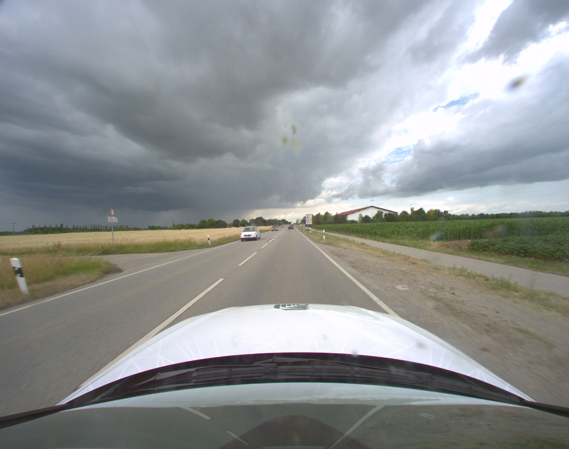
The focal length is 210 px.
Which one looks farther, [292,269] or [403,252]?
[403,252]

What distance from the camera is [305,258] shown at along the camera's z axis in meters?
9.47

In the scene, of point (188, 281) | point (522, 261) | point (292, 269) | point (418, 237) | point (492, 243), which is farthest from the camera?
point (418, 237)

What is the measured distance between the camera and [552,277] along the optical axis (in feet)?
19.9

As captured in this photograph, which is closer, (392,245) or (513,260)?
(513,260)

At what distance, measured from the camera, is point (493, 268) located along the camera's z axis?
282 inches

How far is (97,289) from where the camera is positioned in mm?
5713

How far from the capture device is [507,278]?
5342mm

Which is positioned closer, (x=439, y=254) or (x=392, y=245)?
(x=439, y=254)

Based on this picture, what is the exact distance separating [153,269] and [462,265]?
11.7m

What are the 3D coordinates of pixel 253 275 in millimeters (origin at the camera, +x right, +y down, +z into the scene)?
(-1065, 1561, 6435)

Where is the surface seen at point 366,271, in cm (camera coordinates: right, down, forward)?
(252, 153, 684)

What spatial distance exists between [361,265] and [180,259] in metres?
8.51

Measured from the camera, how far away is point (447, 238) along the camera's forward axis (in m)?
17.4

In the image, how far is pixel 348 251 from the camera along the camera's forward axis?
11140mm

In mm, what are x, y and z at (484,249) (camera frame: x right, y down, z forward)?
(9817, 1289, 10664)

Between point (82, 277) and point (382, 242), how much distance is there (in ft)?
60.1

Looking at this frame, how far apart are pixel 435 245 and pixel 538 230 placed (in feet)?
35.2

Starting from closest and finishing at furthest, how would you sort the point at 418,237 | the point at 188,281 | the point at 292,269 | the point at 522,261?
the point at 188,281
the point at 292,269
the point at 522,261
the point at 418,237

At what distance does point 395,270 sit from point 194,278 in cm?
607

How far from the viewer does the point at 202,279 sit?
20.3 ft

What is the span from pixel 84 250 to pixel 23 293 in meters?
13.3

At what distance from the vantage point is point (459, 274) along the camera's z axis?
586cm
